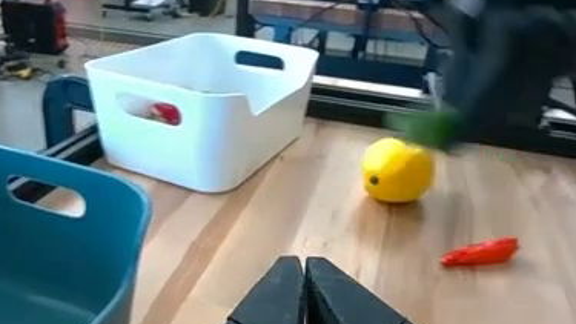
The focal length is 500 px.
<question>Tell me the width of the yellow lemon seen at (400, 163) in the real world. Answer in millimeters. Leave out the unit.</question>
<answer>54</answer>
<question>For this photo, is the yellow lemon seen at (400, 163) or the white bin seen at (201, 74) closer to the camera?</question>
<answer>yellow lemon</answer>
